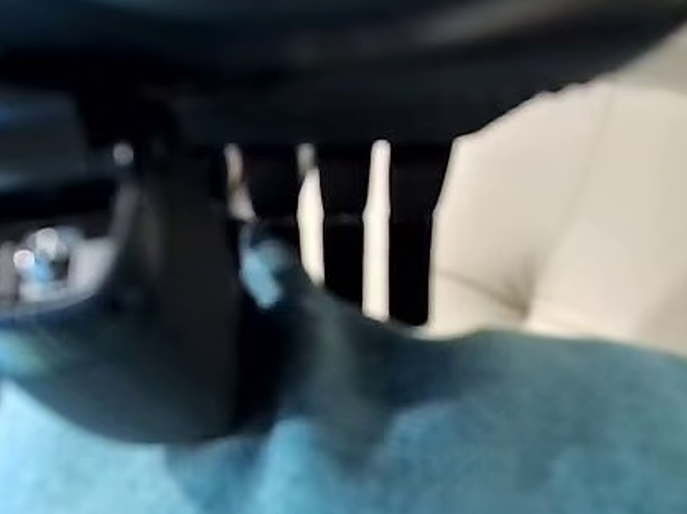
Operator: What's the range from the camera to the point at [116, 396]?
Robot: Around 0.064 meters.
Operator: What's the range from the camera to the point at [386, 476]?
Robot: Around 0.079 meters.
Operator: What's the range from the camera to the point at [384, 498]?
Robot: Around 0.077 meters.
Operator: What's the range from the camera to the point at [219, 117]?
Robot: Around 0.062 meters.
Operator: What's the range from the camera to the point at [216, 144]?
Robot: Around 0.067 meters.
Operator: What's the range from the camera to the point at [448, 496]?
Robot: Around 0.080 meters.
